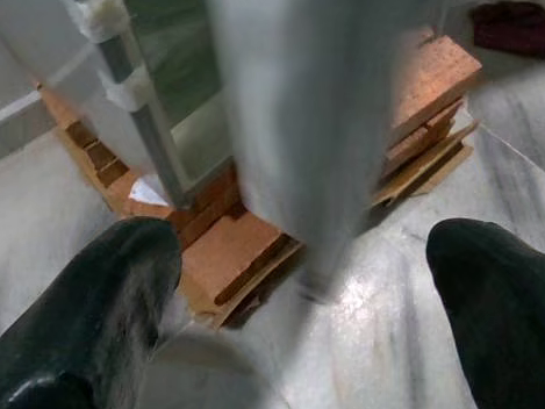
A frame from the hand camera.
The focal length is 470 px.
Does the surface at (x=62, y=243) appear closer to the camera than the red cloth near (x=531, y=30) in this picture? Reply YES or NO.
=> YES
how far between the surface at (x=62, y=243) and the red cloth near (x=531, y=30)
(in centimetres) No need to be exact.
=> 101 centimetres
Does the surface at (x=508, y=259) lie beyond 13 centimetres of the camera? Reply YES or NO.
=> NO
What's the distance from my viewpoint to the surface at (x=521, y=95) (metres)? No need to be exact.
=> 0.92 metres
